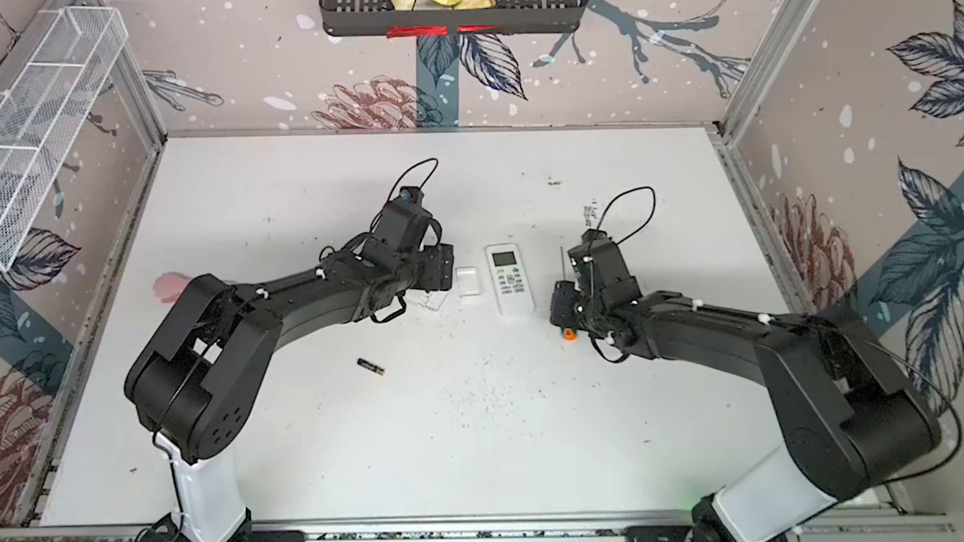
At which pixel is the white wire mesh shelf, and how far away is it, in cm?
(12, 147), 78.5 cm
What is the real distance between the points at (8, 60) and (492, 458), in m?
0.868
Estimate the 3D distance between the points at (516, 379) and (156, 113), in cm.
87.7
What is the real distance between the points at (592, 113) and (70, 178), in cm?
98.8
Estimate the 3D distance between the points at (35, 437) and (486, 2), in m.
0.931
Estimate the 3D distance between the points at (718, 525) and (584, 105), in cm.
77.9
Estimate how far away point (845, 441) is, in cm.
45.6
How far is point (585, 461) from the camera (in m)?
0.837
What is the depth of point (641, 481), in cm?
81.1
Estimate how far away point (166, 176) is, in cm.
120.1
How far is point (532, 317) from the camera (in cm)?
96.4
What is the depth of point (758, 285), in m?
1.026
